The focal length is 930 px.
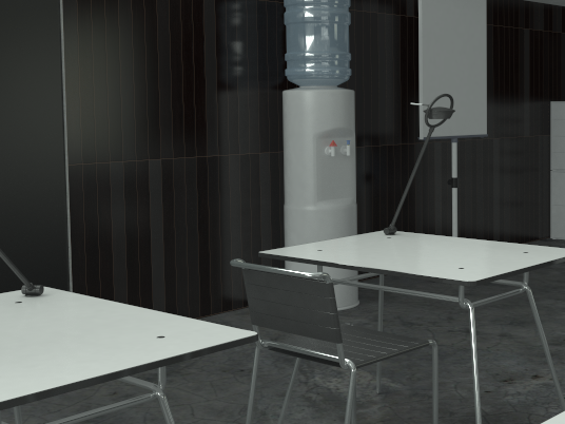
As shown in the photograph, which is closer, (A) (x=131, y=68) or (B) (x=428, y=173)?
(A) (x=131, y=68)

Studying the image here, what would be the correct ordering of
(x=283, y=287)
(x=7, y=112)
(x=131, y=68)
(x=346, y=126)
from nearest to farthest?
(x=283, y=287)
(x=7, y=112)
(x=131, y=68)
(x=346, y=126)

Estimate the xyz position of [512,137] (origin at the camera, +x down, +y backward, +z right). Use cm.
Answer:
(-59, -731, 183)

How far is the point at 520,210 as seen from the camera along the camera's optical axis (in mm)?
7458

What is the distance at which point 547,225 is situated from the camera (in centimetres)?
779

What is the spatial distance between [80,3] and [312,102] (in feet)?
4.35

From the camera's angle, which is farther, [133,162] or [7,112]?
[133,162]

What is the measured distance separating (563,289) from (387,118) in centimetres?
160

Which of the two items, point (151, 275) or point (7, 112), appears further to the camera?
point (151, 275)

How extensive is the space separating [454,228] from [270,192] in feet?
4.58

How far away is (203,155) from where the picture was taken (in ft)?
16.8

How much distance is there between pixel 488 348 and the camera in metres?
4.39

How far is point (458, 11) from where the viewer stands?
6.01m

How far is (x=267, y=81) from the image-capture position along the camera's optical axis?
5412mm

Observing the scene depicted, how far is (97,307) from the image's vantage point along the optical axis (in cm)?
245

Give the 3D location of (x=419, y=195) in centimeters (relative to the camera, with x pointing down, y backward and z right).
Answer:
(-11, -650, 95)

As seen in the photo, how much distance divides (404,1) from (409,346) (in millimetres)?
3838

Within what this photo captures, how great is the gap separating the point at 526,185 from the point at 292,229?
9.69 feet

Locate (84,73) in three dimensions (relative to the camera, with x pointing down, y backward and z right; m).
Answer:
(-0.67, -4.58, -0.94)

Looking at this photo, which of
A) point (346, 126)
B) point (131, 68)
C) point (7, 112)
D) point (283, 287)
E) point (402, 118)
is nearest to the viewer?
point (283, 287)

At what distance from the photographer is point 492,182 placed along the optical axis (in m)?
7.14

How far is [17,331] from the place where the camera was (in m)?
2.21

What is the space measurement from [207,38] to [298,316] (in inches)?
105
